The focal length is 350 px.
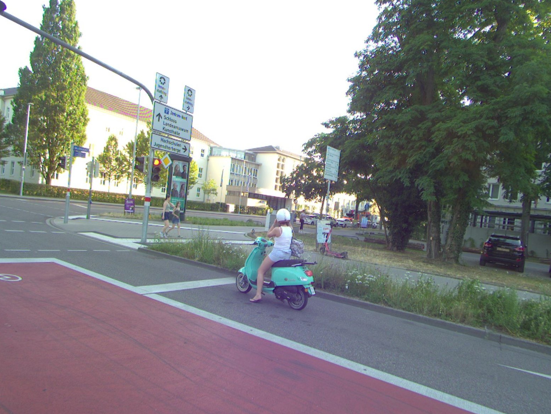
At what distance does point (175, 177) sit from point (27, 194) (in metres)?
23.3

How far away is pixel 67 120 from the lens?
1497 inches

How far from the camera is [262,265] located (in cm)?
644

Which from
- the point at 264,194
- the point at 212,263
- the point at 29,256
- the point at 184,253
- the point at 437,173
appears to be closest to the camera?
the point at 29,256

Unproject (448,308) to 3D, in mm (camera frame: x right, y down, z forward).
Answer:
(3268, 1847, 6541)

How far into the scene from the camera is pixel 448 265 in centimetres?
1464

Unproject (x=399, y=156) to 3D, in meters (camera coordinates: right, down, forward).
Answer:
(5.46, -2.12, 15.42)

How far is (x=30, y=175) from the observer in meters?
49.4

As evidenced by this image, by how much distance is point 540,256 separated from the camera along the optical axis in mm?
29128

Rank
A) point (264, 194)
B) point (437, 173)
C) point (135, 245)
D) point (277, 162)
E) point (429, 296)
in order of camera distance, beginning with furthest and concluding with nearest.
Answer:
point (277, 162) > point (264, 194) > point (437, 173) > point (135, 245) > point (429, 296)

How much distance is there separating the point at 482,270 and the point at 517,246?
119 inches

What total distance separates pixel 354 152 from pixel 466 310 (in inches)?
506

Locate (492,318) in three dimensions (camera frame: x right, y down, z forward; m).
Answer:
(3.97, 1.95, 6.34)

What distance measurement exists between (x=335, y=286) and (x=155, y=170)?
4579 centimetres

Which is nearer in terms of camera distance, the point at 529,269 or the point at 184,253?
the point at 184,253

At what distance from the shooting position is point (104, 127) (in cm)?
5563

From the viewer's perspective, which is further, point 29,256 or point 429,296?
point 29,256

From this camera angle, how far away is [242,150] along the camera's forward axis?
3093 inches

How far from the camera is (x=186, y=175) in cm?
2440

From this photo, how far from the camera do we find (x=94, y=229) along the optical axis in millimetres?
14965

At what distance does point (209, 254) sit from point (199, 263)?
38cm

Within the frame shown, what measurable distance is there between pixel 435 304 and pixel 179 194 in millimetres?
20098

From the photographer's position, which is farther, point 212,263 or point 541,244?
point 541,244
